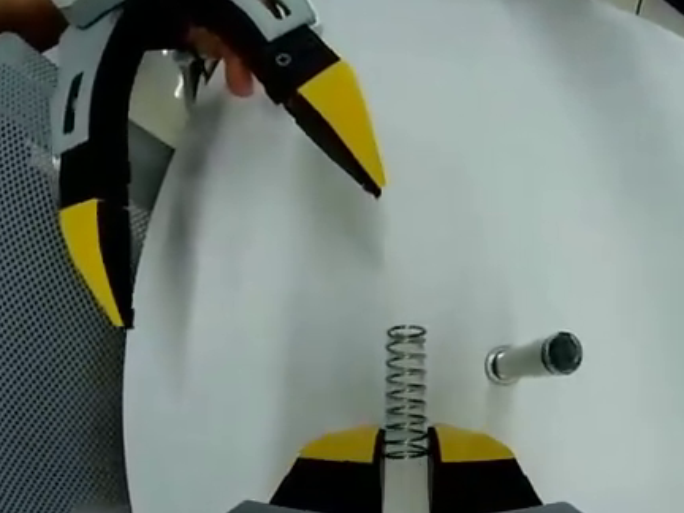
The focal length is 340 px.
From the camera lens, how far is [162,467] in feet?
0.417

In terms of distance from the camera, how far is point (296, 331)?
0.141 metres

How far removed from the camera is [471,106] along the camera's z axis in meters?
0.173

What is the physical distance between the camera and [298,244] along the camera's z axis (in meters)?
0.156

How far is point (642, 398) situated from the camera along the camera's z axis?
99 mm

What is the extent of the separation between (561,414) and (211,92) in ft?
0.958

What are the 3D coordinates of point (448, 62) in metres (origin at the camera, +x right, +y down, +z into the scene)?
(0.066, -0.133, 0.192)

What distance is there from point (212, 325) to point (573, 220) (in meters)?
0.183

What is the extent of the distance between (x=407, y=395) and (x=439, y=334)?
0.092 feet

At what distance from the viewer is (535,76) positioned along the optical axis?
0.179 metres

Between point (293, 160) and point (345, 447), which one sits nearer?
point (345, 447)

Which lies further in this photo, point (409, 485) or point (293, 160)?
point (293, 160)

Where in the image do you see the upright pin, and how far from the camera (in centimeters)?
(537,358), 7.3 centimeters

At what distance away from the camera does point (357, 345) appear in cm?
13.4

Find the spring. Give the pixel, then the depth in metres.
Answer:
(406, 374), 0.122 metres

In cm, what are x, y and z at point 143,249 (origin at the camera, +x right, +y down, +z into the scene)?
(-11.9, -0.6, 17.5)

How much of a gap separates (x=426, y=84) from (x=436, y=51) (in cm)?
4.2

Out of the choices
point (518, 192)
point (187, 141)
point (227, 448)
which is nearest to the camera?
point (227, 448)

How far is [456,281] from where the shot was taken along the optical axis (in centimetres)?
13.7
